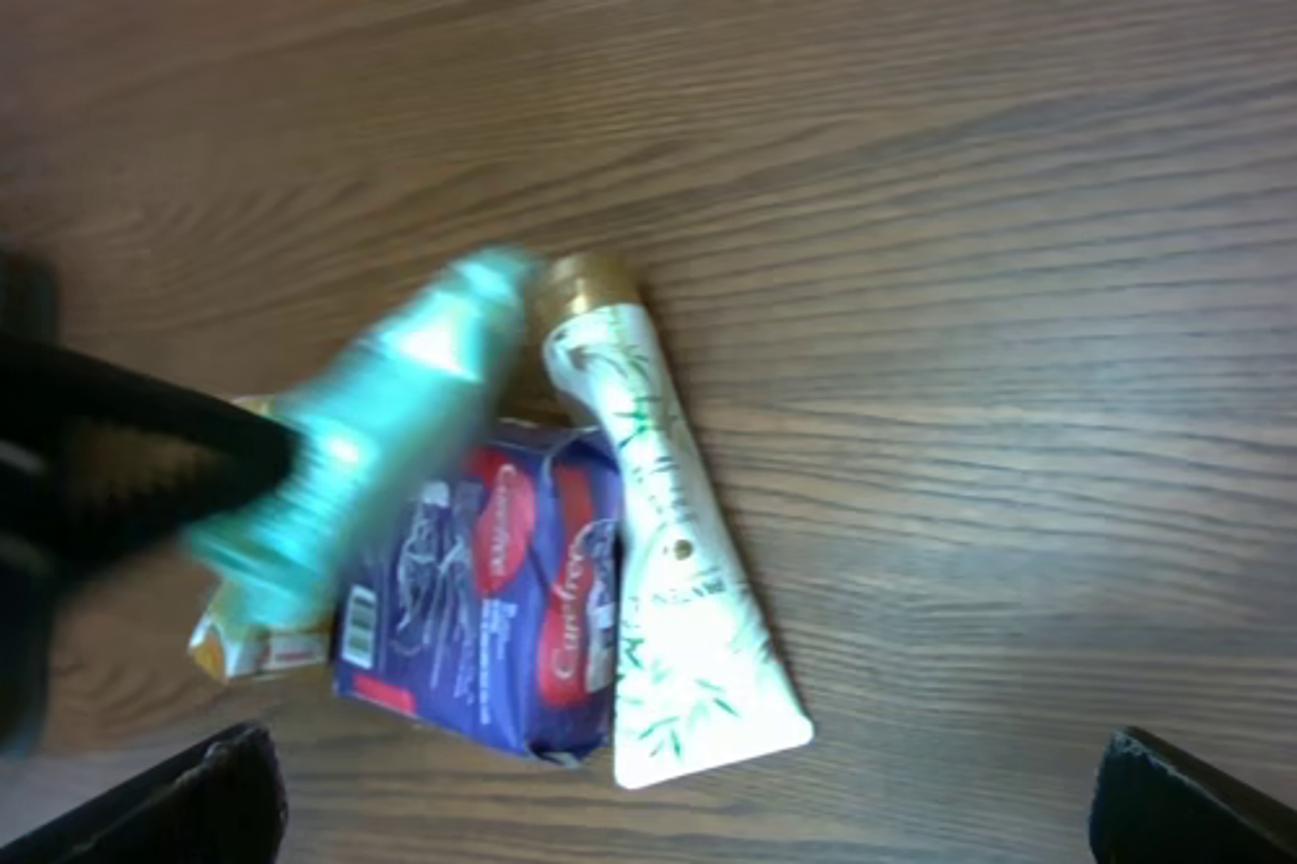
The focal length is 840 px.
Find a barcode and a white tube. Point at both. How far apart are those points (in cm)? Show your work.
Barcode: pixel (364, 605), depth: about 35.3 cm
White tube: pixel (709, 714), depth: about 31.8 cm
Offset in the image plane: about 14.8 cm
Depth offset = 35.3 - 31.8 = 3.5 cm
Distance = sqrt(offset in the image plane^2 + depth offset^2) = sqrt(14.8^2 + 3.5^2) = 15.2 cm
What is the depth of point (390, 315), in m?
0.440
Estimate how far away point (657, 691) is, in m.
0.316
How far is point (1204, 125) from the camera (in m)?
0.298
